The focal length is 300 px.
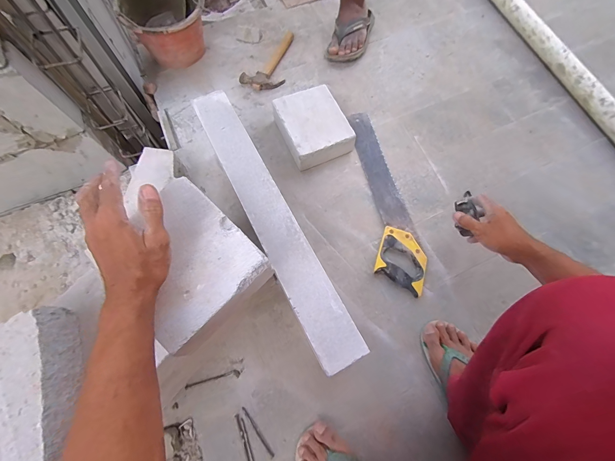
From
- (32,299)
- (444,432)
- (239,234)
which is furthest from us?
(32,299)

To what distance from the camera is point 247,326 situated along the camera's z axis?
0.647 m

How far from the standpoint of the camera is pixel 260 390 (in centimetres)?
60.1

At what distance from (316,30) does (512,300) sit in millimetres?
961

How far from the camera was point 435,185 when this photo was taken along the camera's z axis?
78.0 centimetres

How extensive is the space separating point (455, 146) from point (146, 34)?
878 mm

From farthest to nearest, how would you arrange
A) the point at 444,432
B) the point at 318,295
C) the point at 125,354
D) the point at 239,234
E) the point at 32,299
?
the point at 32,299 → the point at 444,432 → the point at 318,295 → the point at 239,234 → the point at 125,354

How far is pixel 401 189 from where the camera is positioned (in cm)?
77.6

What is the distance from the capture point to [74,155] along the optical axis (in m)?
0.765

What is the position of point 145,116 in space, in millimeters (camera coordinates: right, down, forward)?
(-497, -349, 910)

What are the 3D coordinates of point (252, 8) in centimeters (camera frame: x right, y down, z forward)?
(-19.4, -78.0, 103.6)

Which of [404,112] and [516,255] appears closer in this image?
[516,255]

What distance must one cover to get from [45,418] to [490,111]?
1121mm

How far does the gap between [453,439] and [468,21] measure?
1.189 m

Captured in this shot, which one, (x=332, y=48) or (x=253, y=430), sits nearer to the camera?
(x=253, y=430)

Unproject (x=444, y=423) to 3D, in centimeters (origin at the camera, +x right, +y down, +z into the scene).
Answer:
(26.1, 36.7, 57.3)

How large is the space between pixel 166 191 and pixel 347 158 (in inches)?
19.62

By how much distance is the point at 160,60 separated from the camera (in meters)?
0.867

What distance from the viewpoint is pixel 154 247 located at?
1.095ft

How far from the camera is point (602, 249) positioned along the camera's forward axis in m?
0.706

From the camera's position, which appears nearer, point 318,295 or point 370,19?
point 318,295

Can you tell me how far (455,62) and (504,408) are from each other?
963 mm

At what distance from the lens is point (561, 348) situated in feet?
0.775
